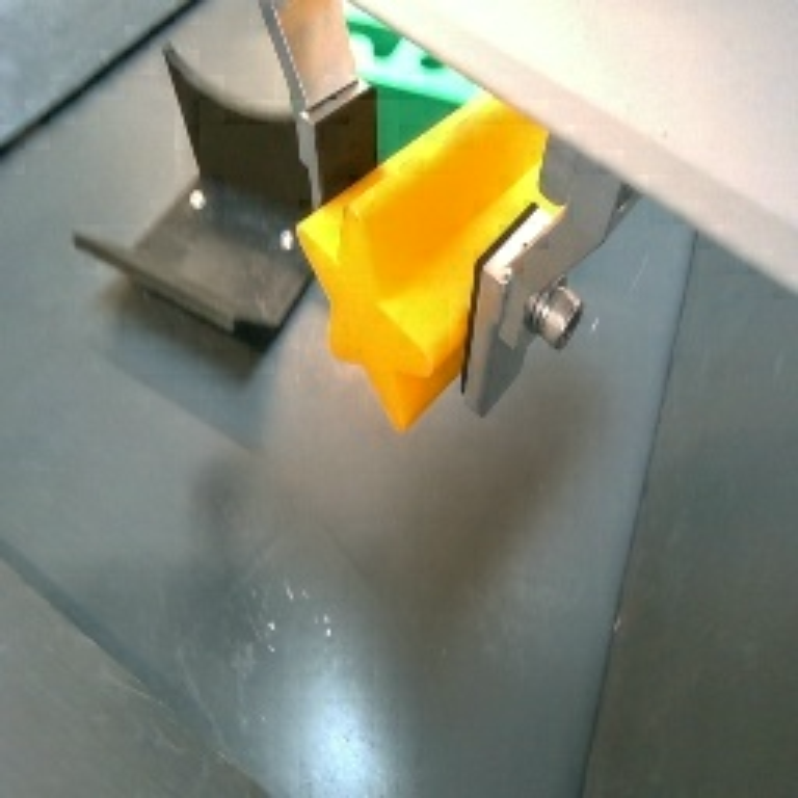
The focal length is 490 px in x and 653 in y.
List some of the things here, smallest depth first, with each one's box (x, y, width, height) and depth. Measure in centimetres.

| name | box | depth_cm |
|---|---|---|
| black metal bracket | [75, 47, 237, 296] | 31.4 |
| green plastic part | [346, 6, 131, 153] | 31.5 |

